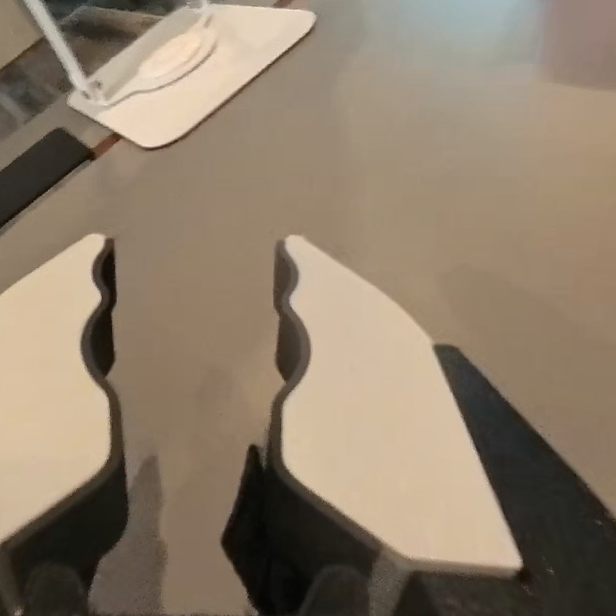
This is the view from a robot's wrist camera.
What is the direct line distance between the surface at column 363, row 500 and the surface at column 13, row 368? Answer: 5.5 cm or so.
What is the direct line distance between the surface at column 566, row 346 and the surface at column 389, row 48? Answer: 23.6 cm or so.
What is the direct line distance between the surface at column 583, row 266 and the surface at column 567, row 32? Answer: 15.7 cm or so.
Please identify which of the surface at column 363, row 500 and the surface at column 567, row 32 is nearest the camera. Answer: The surface at column 363, row 500.
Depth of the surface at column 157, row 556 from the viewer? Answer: Roughly 19.8 cm.
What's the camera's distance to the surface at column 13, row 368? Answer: 8.0 cm from the camera.
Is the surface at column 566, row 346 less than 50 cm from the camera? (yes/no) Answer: Yes.
